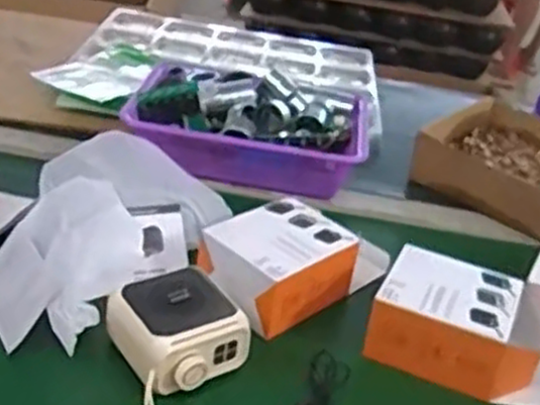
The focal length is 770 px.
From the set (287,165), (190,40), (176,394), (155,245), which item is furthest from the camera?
(190,40)

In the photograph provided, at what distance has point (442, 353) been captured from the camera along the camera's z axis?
635 mm

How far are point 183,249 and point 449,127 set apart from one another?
0.430 meters

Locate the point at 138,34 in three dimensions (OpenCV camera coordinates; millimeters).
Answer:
(-208, -265, 1221)

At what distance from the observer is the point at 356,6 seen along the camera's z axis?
248.3cm

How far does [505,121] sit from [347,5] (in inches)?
59.55

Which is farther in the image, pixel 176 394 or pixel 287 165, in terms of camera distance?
pixel 287 165

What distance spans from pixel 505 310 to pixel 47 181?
1.471ft

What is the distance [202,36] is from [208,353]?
0.807 m

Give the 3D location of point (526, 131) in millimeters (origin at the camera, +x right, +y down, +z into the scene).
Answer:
(350, -96, 1045)

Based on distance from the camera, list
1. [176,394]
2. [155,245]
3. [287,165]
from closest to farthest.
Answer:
1. [176,394]
2. [155,245]
3. [287,165]

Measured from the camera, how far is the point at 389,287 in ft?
2.124

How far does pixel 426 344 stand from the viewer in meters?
0.638

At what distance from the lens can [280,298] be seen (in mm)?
650

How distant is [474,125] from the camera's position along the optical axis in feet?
3.357

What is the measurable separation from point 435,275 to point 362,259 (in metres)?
0.103

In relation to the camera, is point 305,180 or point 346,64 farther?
point 346,64

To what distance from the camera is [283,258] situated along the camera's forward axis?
0.670m

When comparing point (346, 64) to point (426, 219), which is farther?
point (346, 64)

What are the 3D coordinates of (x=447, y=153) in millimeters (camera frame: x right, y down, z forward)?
(212, -59, 915)

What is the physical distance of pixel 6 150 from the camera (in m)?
0.866

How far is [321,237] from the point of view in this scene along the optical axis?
702 millimetres

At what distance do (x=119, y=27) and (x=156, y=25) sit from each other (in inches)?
3.74
